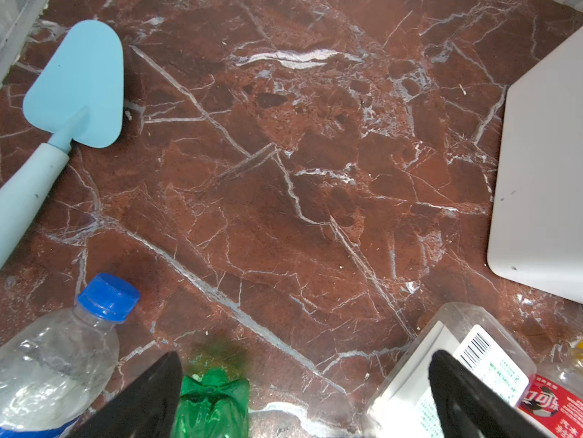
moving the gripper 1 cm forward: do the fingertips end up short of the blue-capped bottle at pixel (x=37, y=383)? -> Yes
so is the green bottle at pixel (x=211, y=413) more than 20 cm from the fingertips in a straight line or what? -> No
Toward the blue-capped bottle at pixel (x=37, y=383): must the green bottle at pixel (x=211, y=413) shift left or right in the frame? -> Left
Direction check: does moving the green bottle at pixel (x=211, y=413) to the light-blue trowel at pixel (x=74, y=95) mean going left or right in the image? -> Left
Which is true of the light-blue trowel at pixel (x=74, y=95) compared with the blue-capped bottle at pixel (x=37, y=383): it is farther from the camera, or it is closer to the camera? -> Farther
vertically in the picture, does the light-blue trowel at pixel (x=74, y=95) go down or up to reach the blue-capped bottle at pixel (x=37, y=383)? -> Down
